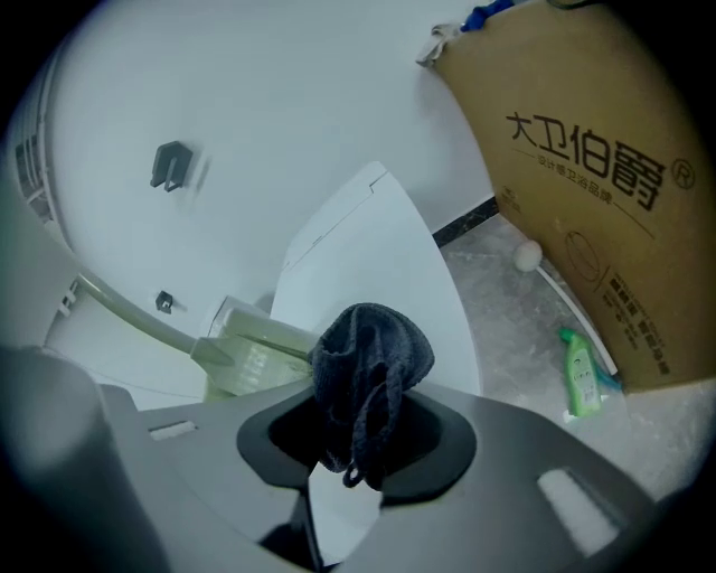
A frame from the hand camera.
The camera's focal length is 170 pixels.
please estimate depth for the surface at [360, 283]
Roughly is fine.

20 centimetres

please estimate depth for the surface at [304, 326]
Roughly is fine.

25 centimetres

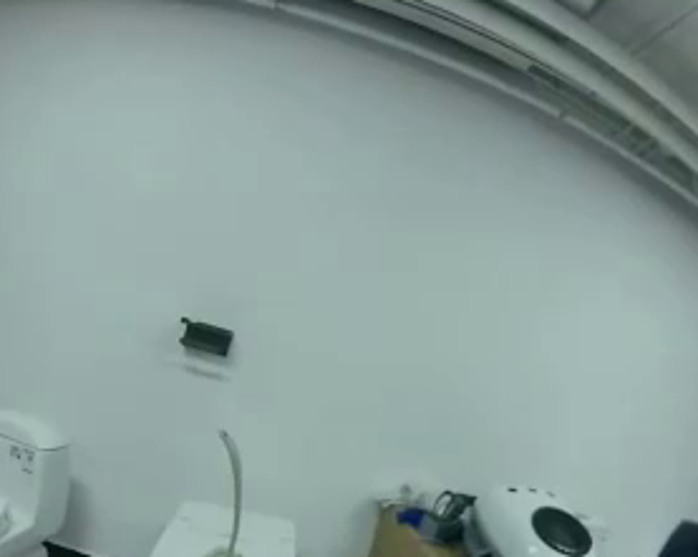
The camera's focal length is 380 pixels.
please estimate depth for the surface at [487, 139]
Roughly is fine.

174 centimetres

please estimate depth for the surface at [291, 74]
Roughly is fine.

166 centimetres

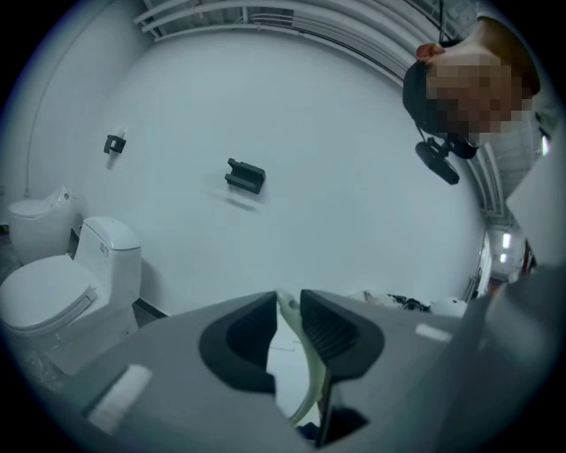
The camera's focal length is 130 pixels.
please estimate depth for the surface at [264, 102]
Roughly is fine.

60 centimetres

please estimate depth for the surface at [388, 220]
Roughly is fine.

71 centimetres

